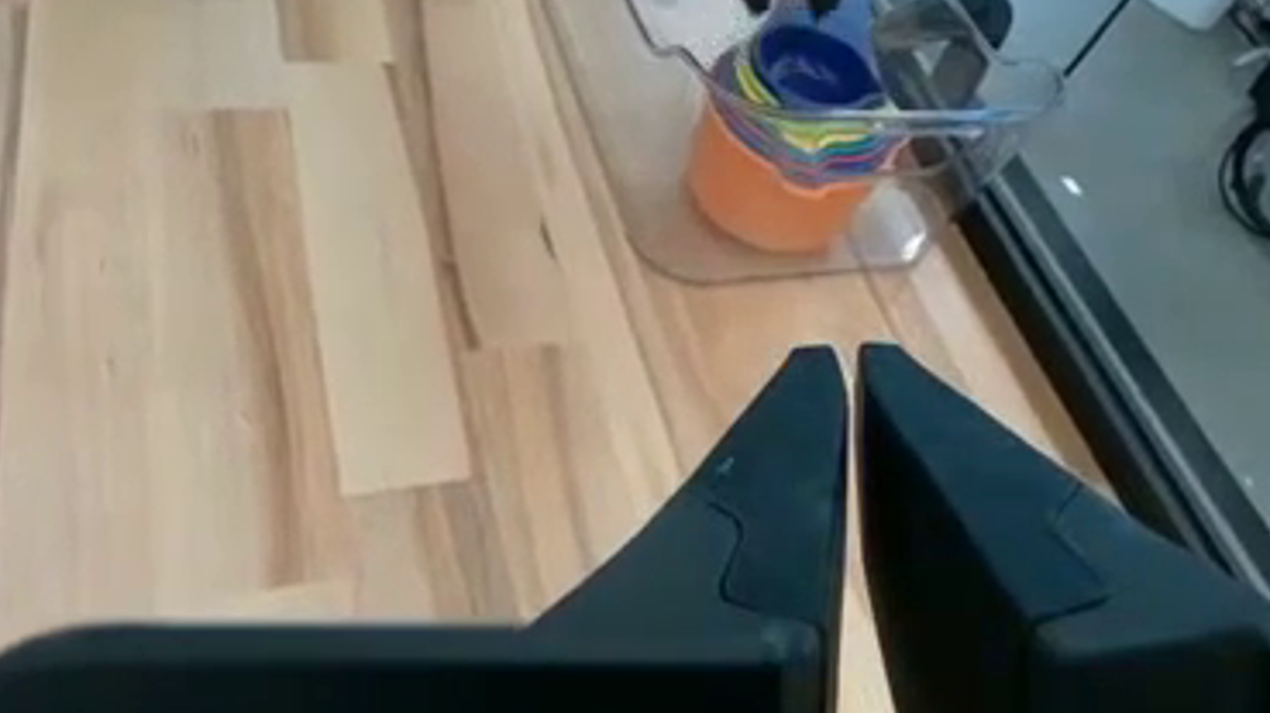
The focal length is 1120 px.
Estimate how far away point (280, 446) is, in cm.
35.7
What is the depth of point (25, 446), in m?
0.33
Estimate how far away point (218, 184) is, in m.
0.42
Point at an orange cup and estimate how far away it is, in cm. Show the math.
Position in the image: (786, 218)
Opposite edges: (689, 155), (844, 229)
Span in the image = sqrt((844 - 689)^2 + (229 - 155)^2) = 172 px
Real span: about 7.3 cm
Depth = focal length * real span / span in the image = 1120 * 7.3 / 172 = 47.5 cm
